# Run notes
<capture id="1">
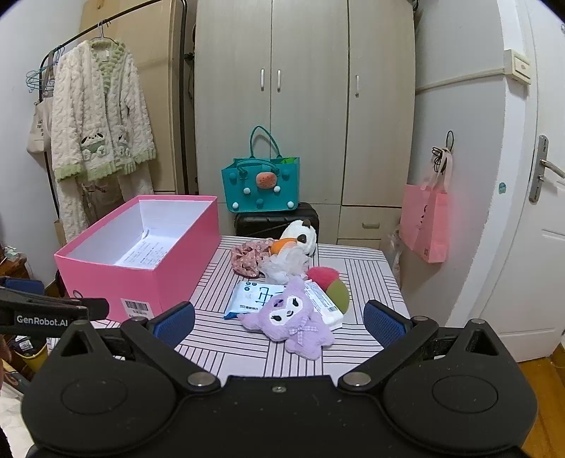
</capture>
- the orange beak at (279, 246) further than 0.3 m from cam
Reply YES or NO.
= YES
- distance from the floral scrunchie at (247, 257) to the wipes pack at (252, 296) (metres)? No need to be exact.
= 0.09
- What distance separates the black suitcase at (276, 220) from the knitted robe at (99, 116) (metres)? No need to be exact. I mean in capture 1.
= 0.90
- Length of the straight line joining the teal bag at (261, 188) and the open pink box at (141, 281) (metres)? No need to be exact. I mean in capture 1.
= 0.79
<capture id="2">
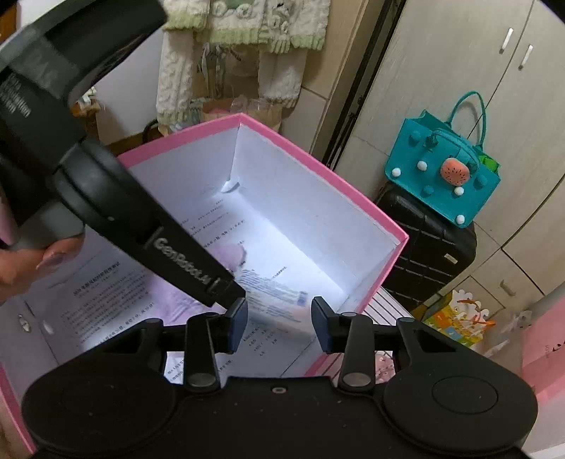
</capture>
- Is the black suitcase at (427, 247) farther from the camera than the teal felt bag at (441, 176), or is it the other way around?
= black suitcase
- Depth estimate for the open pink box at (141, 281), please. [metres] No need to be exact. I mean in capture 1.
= 0.30
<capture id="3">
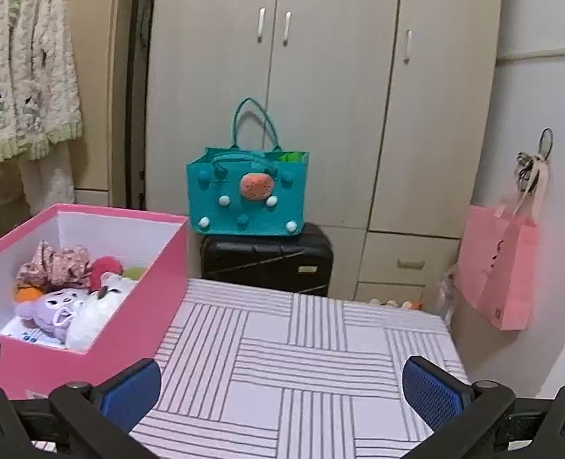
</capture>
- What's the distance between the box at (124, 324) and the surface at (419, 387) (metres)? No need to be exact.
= 0.27
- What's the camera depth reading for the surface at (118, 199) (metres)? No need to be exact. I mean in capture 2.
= 0.07
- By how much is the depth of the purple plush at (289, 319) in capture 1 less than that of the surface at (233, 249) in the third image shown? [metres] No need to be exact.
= 0.72
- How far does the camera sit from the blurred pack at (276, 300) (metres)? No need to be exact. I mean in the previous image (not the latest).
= 0.23
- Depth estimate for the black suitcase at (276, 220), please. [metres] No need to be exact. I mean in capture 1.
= 1.08
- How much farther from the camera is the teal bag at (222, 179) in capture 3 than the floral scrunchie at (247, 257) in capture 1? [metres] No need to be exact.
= 0.55
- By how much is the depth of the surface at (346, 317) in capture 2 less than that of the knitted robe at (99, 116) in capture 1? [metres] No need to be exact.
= 0.72
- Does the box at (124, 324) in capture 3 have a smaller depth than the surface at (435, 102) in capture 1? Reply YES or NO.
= YES
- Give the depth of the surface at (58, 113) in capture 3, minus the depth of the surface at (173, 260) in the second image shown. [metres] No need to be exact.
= 0.97
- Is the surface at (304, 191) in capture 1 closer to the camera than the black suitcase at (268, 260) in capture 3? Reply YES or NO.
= NO
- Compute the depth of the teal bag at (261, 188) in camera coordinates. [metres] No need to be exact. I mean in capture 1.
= 1.03
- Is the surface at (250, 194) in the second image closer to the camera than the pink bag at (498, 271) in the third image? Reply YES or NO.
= YES
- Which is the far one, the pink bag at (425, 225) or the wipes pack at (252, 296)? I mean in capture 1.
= pink bag
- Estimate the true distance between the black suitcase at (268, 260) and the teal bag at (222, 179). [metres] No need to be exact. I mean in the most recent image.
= 0.24
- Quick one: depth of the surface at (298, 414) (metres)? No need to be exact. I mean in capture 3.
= 0.36
